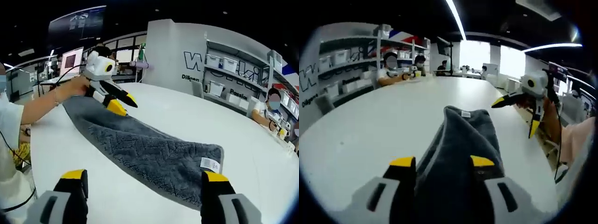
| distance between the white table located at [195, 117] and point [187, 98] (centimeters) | 42.6 |
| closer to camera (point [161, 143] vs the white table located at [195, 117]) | point [161, 143] |
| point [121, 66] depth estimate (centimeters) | 279.4 |
